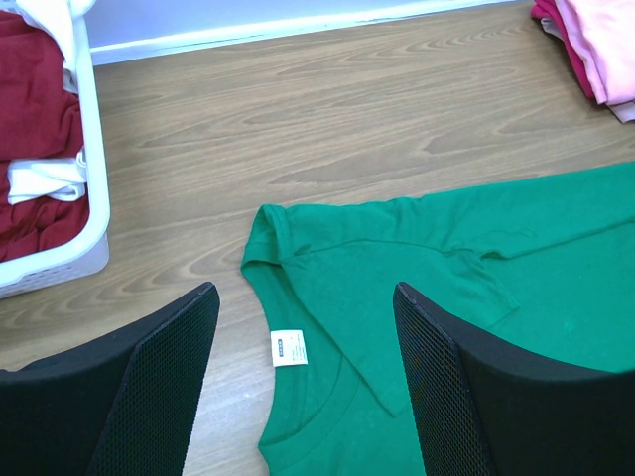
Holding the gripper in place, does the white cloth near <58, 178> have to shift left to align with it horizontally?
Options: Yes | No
No

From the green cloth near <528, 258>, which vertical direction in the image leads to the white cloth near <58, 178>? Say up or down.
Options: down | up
up

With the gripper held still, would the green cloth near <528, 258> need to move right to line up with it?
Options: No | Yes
No

